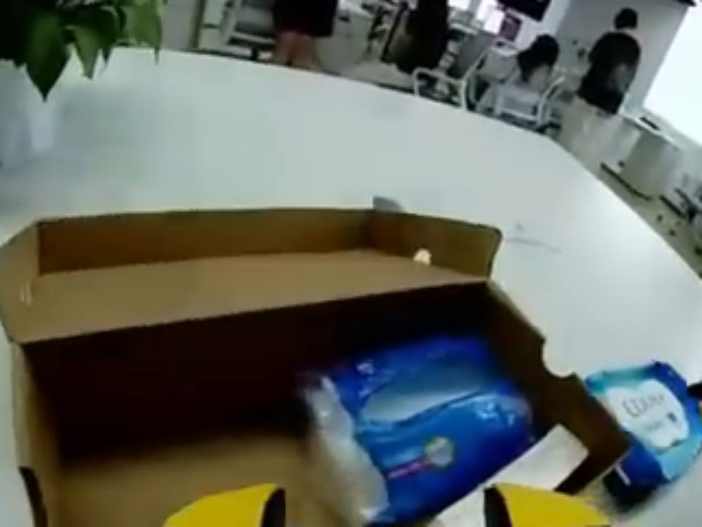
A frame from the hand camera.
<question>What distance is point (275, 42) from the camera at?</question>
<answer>2.63 m.</answer>
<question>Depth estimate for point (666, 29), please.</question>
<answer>4.30 m.</answer>
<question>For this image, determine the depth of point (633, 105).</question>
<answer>4.66 m.</answer>
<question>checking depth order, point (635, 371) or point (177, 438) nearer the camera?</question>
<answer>Point (177, 438).</answer>
